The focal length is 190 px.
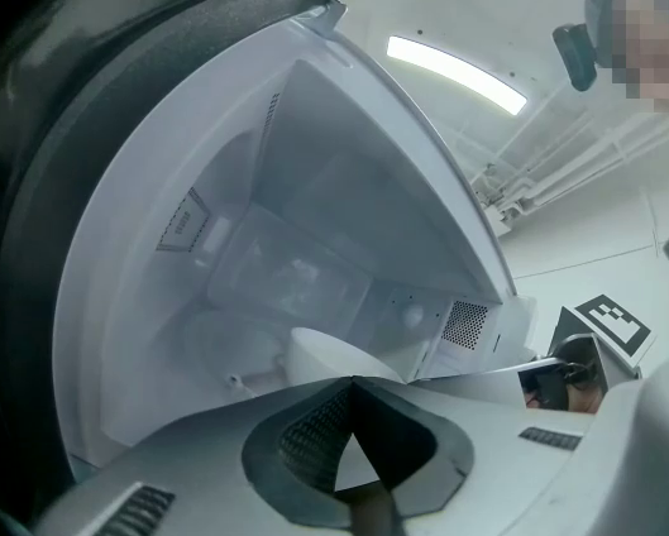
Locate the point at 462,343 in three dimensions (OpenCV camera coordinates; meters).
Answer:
(0.153, 0.090, 0.190)

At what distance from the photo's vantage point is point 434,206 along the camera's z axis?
0.11 m

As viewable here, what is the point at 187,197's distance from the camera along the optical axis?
5.09 inches

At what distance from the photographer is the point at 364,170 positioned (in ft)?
0.38

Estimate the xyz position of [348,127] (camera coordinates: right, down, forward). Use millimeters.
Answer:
(6, -73, 87)

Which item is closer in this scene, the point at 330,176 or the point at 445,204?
the point at 445,204

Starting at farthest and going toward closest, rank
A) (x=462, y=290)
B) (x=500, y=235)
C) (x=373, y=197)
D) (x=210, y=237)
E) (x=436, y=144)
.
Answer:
(x=500, y=235)
(x=210, y=237)
(x=462, y=290)
(x=373, y=197)
(x=436, y=144)

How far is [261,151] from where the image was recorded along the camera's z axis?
13.5cm

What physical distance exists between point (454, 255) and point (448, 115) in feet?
9.18

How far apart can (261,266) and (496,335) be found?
35.4 cm

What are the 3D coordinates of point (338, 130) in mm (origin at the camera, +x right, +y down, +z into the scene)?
(1, -75, 93)

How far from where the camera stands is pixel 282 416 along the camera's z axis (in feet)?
0.20

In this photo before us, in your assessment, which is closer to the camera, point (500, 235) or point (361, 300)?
point (361, 300)

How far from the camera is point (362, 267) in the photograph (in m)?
0.37

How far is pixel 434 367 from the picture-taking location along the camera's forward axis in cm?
20.3

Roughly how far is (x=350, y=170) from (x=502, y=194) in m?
3.01

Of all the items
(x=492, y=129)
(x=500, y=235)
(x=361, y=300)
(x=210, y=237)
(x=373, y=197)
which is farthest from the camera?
(x=500, y=235)

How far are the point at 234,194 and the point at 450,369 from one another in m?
0.33

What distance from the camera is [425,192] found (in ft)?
0.34

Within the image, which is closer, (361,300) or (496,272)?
(496,272)

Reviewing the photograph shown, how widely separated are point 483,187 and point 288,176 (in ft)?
10.29

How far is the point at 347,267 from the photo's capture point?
1.239 feet

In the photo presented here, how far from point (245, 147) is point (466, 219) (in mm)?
156
